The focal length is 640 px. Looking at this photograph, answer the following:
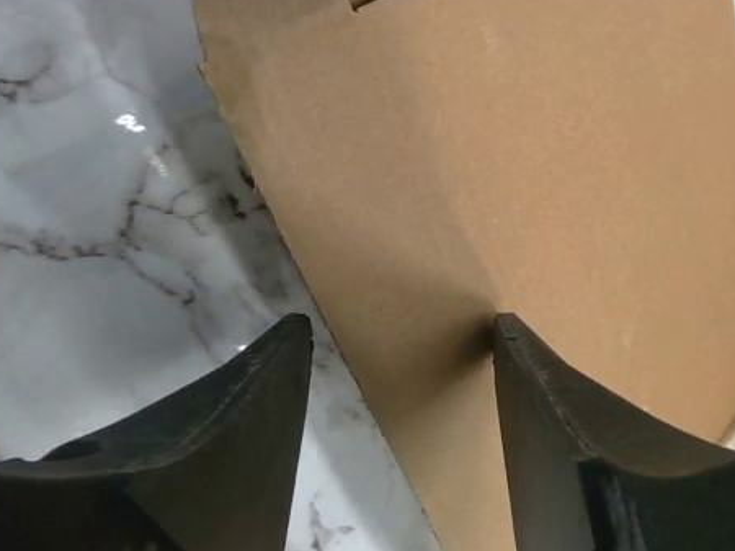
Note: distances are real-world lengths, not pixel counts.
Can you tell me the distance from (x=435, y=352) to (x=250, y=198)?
0.057 metres

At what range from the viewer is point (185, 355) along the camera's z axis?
157mm

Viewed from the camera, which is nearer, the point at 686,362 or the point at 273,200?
the point at 273,200

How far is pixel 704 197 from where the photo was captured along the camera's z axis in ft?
0.647

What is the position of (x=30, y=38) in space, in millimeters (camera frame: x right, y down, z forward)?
(-64, -45, 125)

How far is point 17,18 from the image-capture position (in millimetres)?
123

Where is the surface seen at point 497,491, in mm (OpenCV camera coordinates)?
(34, 56, 167)

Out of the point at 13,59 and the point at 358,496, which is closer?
the point at 13,59

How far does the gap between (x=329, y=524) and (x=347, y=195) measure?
0.364ft

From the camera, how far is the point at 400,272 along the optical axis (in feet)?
0.438

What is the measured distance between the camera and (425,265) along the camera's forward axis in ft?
0.447

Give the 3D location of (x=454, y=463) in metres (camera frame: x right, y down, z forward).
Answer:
(0.021, 0.045, 0.156)

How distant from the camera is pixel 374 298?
0.131 meters

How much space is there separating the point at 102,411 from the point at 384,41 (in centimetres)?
10.2

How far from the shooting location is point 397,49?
121 millimetres

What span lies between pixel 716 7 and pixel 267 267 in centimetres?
15.2

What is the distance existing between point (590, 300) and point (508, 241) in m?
0.038

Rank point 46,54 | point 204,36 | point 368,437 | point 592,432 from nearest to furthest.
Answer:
point 592,432, point 204,36, point 46,54, point 368,437

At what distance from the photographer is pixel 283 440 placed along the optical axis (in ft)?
0.400

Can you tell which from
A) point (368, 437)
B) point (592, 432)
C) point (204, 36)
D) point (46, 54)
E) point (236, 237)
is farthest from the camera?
point (368, 437)

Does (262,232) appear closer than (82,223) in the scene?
No

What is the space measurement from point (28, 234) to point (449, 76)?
9.1 centimetres

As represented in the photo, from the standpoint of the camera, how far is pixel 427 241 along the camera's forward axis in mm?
135
